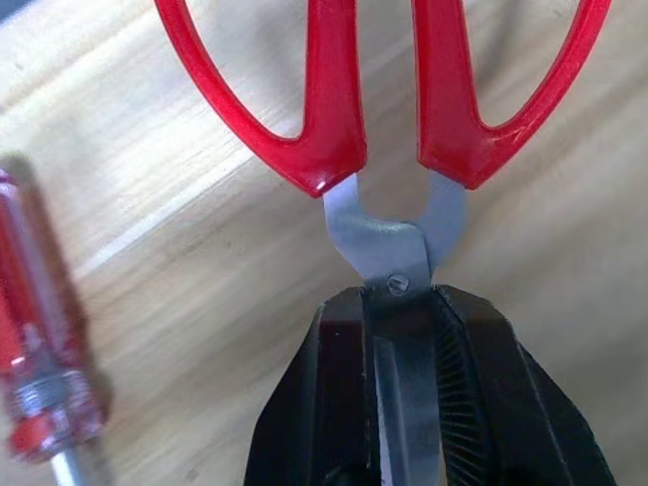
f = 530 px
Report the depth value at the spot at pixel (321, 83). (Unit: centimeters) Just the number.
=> 9.3
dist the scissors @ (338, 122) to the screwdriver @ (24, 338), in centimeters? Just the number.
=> 10.6
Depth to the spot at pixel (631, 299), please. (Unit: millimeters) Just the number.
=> 126
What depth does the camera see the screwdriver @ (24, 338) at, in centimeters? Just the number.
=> 14.1
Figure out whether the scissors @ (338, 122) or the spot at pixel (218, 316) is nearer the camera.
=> scissors @ (338, 122)
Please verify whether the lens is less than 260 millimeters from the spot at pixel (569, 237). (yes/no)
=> yes
